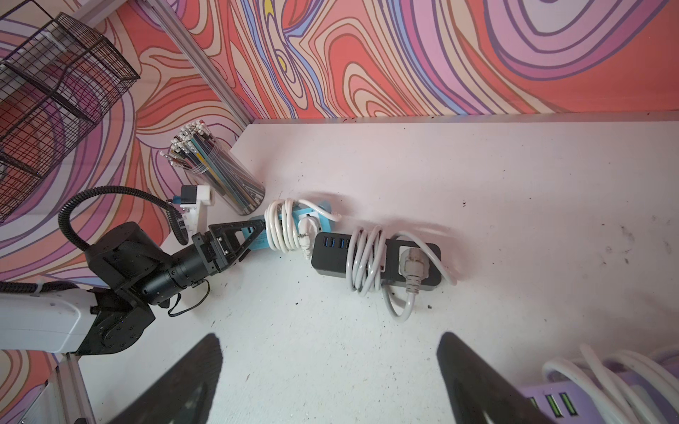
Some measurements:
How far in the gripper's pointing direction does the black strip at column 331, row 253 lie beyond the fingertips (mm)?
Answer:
194 millimetres
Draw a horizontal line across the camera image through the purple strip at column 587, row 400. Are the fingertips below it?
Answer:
no
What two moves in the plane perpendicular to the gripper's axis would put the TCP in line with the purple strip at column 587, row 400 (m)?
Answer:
0.182 metres to the right, 0.097 metres down
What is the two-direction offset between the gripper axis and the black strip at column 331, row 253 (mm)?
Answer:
2 millimetres to the right, 97 millimetres down
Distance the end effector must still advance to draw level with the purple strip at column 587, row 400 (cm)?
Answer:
3.3 centimetres
